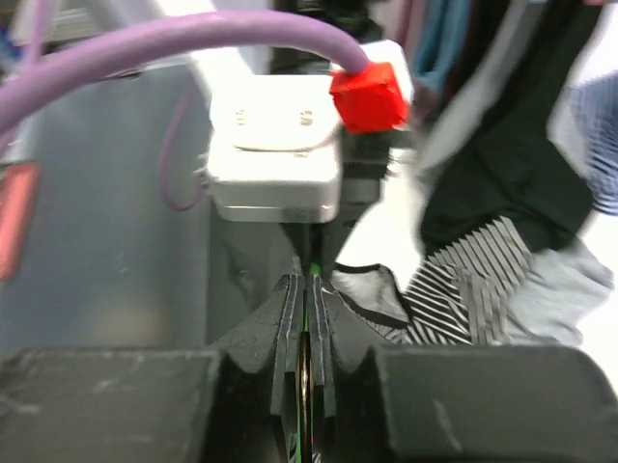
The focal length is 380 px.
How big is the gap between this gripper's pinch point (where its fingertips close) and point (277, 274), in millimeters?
413

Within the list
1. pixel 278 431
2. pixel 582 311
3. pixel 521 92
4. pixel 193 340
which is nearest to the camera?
pixel 278 431

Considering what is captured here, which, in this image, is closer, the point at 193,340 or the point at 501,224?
the point at 501,224

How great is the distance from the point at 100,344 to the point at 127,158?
32.2cm

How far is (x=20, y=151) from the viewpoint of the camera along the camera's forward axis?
71.1 centimetres

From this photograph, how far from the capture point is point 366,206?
189mm

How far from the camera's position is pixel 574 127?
0.493 metres

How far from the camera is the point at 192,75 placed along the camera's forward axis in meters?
0.736

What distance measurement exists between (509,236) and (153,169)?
0.564m

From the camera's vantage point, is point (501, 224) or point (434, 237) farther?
point (434, 237)

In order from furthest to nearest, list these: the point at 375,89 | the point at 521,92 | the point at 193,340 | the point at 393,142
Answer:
1. the point at 193,340
2. the point at 521,92
3. the point at 393,142
4. the point at 375,89

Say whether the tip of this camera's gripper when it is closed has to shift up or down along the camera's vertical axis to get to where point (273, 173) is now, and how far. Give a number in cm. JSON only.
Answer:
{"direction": "up", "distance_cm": 3.6}

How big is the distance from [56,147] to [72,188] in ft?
0.358

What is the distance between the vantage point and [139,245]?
1.978 ft

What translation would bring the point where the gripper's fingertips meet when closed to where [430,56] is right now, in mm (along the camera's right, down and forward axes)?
(140, -212, 270)

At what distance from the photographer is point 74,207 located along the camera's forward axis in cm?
64.6

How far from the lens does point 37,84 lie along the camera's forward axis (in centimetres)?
7.0

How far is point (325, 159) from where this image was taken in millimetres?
115

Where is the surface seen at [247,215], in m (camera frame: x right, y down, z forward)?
(-0.021, -0.005, 0.132)

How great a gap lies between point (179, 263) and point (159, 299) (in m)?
0.059

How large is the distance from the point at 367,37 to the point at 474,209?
0.373 m

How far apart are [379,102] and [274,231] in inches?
19.27

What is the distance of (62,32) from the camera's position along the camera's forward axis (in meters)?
0.813

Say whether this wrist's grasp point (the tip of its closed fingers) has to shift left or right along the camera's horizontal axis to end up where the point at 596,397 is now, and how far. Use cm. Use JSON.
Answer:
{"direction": "right", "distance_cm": 2.6}

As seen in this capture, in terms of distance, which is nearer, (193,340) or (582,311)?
(582,311)

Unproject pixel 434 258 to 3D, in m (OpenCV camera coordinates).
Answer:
(0.171, 0.037, 0.510)

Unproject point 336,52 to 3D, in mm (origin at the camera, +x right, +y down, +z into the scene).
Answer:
(7, -44, 93)
